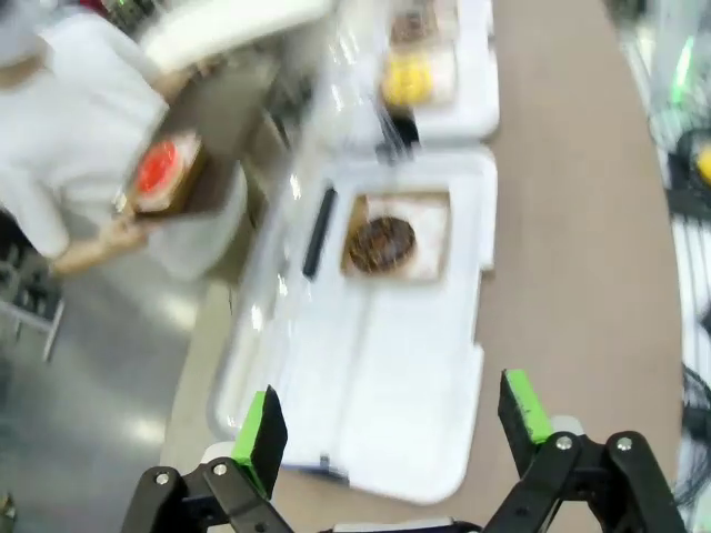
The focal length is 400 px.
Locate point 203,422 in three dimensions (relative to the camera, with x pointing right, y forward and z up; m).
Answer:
(-0.667, 1.611, -0.667)

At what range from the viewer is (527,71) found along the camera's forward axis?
0.604m

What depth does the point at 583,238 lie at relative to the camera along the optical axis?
0.467m

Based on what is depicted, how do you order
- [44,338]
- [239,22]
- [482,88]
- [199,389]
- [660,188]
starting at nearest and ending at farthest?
1. [660,188]
2. [482,88]
3. [239,22]
4. [199,389]
5. [44,338]

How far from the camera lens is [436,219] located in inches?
21.42

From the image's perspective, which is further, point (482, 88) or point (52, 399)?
point (52, 399)

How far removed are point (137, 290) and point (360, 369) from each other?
2108 millimetres

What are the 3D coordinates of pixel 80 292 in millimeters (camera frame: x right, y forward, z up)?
(-1979, 2433, -150)

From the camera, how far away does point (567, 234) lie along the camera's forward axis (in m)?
0.477

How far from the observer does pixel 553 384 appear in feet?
1.356

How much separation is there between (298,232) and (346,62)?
267 mm

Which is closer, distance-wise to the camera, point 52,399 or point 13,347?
point 52,399

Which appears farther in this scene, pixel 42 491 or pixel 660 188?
pixel 42 491

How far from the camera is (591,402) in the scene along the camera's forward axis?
15.25 inches

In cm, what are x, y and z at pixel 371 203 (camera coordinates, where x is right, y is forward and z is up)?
(2.5, 58.3, 10.0)

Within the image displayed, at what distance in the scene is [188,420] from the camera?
1.648 m

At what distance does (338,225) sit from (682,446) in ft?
2.002

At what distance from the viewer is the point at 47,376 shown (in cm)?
224.9

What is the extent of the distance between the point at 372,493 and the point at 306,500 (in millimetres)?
90

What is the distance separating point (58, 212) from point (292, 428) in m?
0.612

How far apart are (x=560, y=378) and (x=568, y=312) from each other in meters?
0.081

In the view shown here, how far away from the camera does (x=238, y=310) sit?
42.5 centimetres

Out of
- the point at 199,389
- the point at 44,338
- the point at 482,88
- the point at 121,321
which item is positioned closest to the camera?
the point at 482,88
